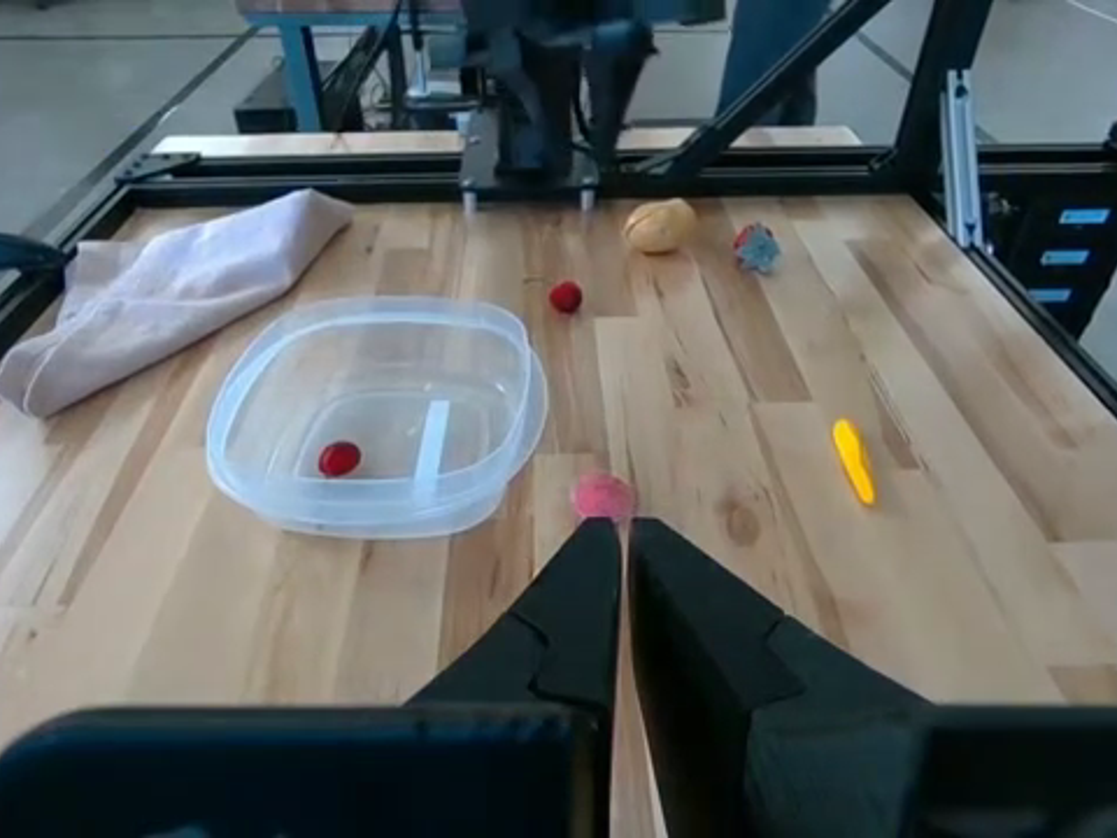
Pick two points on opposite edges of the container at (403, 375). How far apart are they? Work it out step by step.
Physical size ≈ 19.7 cm
Opposite edges: (210, 419), (545, 419)
Size in the image = 545 - 210 = 335 px
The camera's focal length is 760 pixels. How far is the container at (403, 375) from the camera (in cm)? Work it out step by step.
Depth = focal length * physical size / size in the image = 760 * 19.7 / 335 = 44.7 cm
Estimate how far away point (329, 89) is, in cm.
175.5
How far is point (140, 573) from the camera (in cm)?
37.2
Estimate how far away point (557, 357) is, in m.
0.514
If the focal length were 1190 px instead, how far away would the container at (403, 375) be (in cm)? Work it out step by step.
Depth = focal length * physical size / size in the image = 1190 * 19.7 / 335 = 70.0 cm
